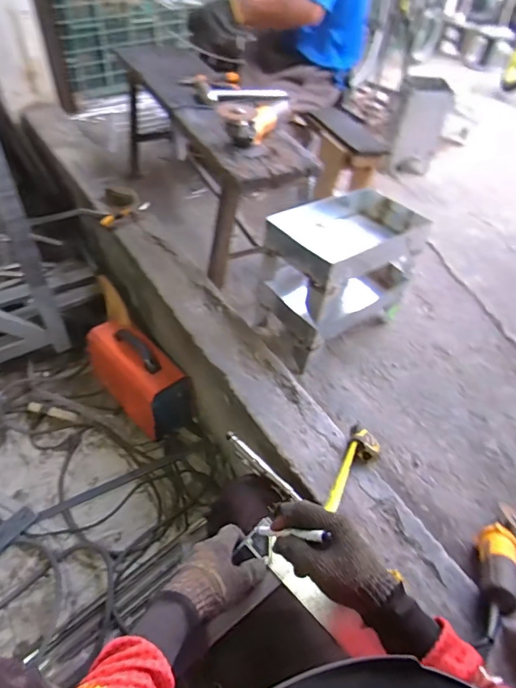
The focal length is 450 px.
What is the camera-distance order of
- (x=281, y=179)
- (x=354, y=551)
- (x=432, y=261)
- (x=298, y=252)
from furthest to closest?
1. (x=432, y=261)
2. (x=281, y=179)
3. (x=298, y=252)
4. (x=354, y=551)

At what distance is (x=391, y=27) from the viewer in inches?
83.21

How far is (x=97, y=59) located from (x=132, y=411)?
1.661 meters

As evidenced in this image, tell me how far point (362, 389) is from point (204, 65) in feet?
3.915

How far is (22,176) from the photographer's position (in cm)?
158.9

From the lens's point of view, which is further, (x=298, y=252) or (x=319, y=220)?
(x=319, y=220)

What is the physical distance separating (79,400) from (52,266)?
464 millimetres

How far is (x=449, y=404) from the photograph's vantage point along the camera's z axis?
3.750 ft

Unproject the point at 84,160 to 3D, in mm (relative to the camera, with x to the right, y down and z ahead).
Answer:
(-588, -622, 1514)

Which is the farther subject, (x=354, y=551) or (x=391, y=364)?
(x=391, y=364)

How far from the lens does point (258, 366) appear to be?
1033mm

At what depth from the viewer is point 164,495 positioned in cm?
118.0

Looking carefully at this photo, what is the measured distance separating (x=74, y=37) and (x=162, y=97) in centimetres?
100.0

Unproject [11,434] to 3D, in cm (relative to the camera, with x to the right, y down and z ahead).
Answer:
(-69.6, 25.5, 126.0)

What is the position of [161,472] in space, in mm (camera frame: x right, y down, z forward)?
(-259, 344, 1201)

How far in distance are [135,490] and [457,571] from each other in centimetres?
78.7

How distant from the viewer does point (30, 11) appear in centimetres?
160.3

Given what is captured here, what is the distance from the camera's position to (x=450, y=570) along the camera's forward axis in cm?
75.8

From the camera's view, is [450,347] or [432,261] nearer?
[450,347]

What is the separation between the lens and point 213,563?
0.533 metres

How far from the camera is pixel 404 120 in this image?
1.810 m

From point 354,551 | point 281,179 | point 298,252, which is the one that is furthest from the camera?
point 281,179

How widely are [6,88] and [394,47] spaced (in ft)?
5.681
